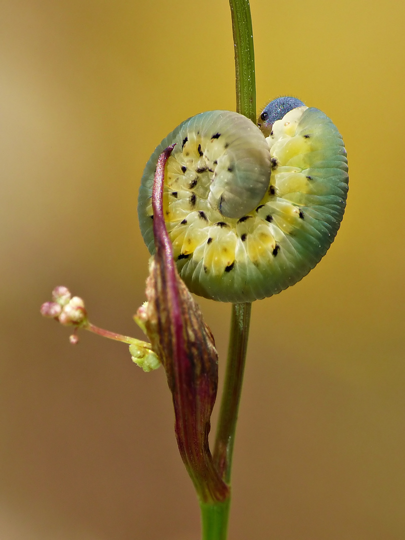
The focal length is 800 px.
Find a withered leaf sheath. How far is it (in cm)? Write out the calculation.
Pixel: (184, 352)
Edge pixels: (162, 153), (208, 501)
Apparent span = √((208 − 162)² + (501 − 153)²) = 351 px
Actual span ≈ 2.7 cm
Distance = focal length × actual span ÷ apparent span = 800 × 2.7 ÷ 351 = 6.2 cm
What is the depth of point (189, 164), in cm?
6.5
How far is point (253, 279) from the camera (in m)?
0.062
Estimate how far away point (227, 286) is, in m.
0.063
